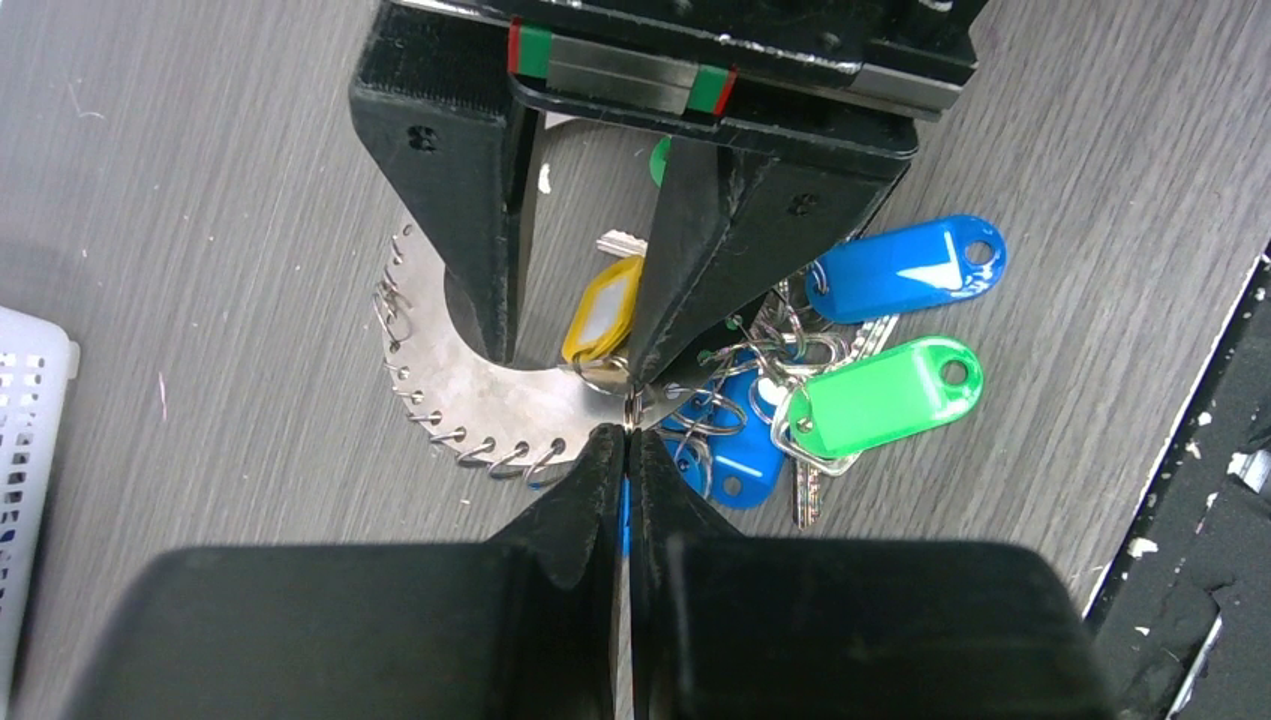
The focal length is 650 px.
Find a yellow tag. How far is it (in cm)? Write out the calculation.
Pixel: (601, 318)
Opposite edges: (586, 360), (629, 256)
Size in the image = √((629 − 586)² + (360 − 256)²) = 113 px
Real size ≈ 3.1 cm
Depth = focal length × real size ÷ size in the image = 650 × 3.1 ÷ 113 = 17.8 cm
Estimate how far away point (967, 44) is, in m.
0.09
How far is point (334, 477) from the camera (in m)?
0.26
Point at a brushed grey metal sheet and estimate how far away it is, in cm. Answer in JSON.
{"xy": [200, 206], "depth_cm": 32.2}
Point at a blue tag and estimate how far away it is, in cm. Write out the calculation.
Pixel: (903, 270)
Opposite edges: (896, 229), (916, 310)
Size in the image = √((916 − 896)² + (310 − 229)²) = 83 px
Real size ≈ 2.1 cm
Depth = focal length × real size ÷ size in the image = 650 × 2.1 ÷ 83 = 16.4 cm
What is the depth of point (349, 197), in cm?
27.1
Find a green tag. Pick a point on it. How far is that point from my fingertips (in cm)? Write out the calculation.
Where the fingertips would meet: pixel (624, 442), depth ≈ 14.9 cm
Green tag: pixel (903, 390), depth ≈ 15.7 cm
Ahead = object depth − fingertip depth = 15.7 − 14.9 = 0.8 cm
Right of the fingertips ≈ 6.7 cm
Down from the fingertips ≈ -1.1 cm
Straight-line distance = √(ahead² + right² + down²) = √(0.8² + 6.7² + (-1.1)²) = 6.8 cm
